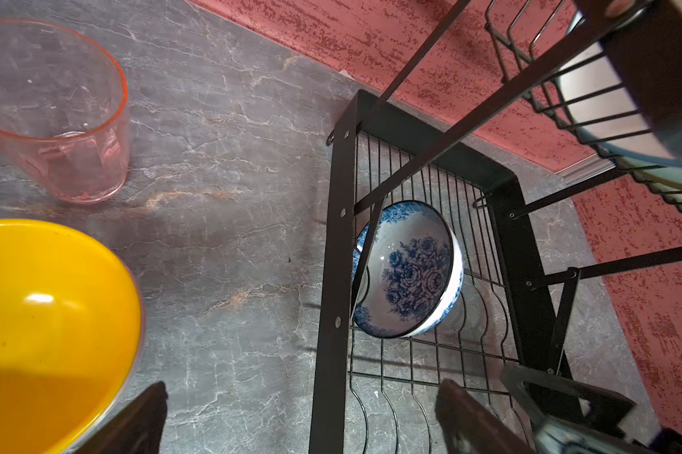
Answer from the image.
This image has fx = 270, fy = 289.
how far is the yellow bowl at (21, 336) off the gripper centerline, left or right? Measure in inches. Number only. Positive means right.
-6.9

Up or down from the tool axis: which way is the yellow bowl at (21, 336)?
down

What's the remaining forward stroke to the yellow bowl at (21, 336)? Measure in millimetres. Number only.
70

